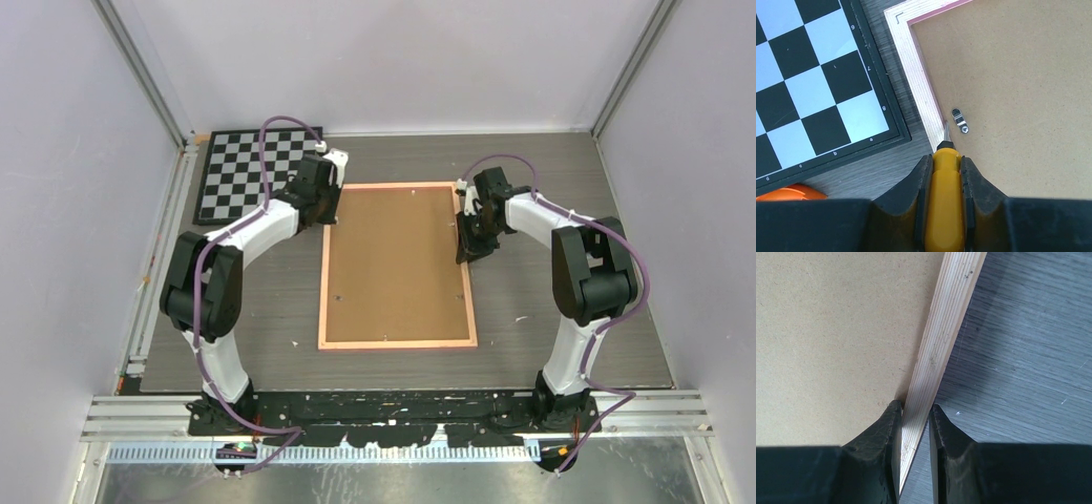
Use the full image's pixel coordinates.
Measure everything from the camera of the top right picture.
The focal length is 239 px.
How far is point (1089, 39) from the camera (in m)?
0.191
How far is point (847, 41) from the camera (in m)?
0.196
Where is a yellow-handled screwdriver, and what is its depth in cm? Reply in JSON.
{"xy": [944, 192], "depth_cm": 9.0}
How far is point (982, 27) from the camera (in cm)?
19.7
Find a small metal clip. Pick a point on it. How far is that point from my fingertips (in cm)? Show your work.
Where the fingertips would meet: pixel (945, 162), depth ~ 14.9 cm
Small metal clip: pixel (959, 120), depth ~ 20.6 cm
Forward = object depth - fingertip depth = 20.6 - 14.9 = 5.7 cm
Right of the fingertips ~ 1.1 cm
Down from the fingertips ~ -2.9 cm
Straight-line distance = sqrt(forward**2 + right**2 + down**2) = sqrt(5.7**2 + 1.1**2 + (-2.9)**2) = 6.5 cm
